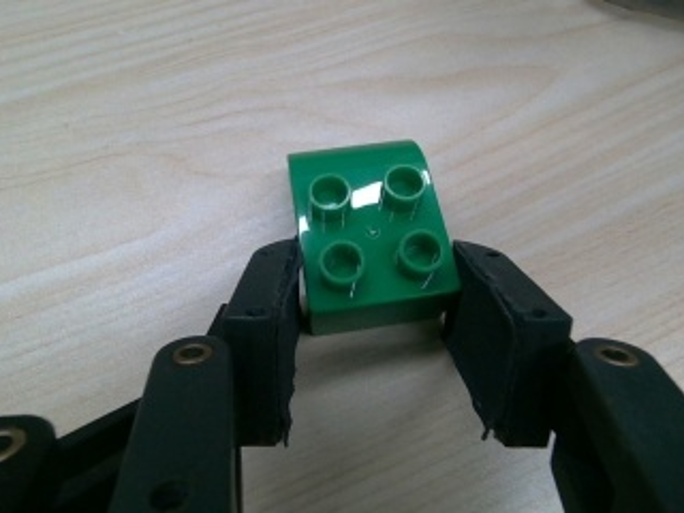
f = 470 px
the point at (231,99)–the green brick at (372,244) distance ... 77 mm.
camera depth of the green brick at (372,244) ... 90 mm.
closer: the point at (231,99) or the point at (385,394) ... The point at (385,394).
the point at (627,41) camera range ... 151 mm.
